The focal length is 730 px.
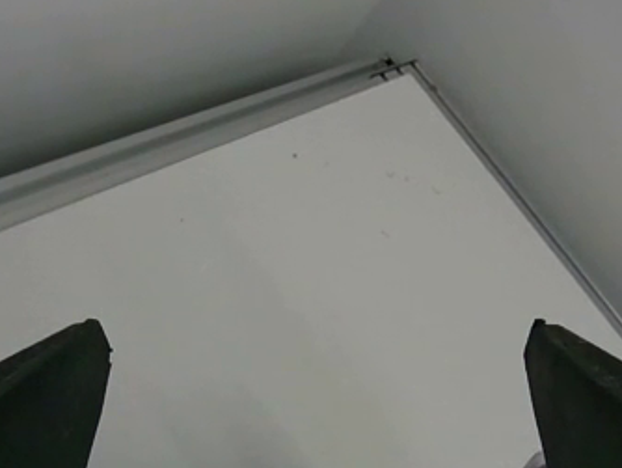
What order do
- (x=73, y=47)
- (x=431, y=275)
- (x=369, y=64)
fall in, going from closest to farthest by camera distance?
(x=73, y=47)
(x=431, y=275)
(x=369, y=64)

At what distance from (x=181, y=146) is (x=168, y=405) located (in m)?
0.21

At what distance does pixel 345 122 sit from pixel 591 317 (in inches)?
12.13

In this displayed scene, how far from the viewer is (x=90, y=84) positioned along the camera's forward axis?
23.29 inches

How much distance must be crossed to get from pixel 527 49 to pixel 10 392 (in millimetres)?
725

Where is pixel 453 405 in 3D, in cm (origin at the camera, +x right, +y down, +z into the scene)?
(11.0, 13.2, 55.6)

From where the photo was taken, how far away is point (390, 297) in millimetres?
586

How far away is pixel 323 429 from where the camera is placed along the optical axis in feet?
1.60

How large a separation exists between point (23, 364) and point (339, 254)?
1.540ft

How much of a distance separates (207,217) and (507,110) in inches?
15.61

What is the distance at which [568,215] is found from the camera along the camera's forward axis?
78.0 centimetres

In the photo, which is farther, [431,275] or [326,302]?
[431,275]

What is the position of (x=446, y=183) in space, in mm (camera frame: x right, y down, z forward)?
(131, -48, 703)

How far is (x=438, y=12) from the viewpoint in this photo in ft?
2.62

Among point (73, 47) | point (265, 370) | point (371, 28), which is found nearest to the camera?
point (265, 370)

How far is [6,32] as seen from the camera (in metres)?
0.48

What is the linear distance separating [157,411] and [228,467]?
55 millimetres

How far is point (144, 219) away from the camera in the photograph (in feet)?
1.68

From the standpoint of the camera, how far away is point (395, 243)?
24.55 inches

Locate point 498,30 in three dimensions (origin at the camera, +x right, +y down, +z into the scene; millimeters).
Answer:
(197, -213, 761)

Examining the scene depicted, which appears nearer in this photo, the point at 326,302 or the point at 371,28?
the point at 326,302

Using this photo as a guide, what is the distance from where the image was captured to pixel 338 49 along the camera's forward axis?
0.87 m

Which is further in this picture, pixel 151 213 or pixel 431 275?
pixel 431 275
